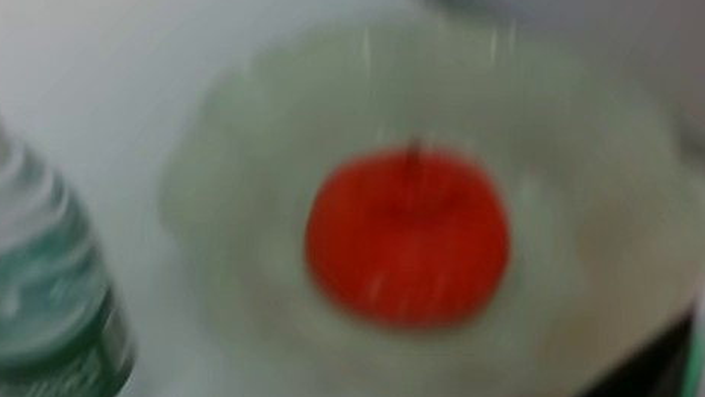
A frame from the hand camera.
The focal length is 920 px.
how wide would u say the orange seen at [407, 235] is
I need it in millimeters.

82 mm

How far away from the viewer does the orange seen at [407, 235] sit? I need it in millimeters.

357 mm

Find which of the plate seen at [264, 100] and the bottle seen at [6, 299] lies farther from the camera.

the plate

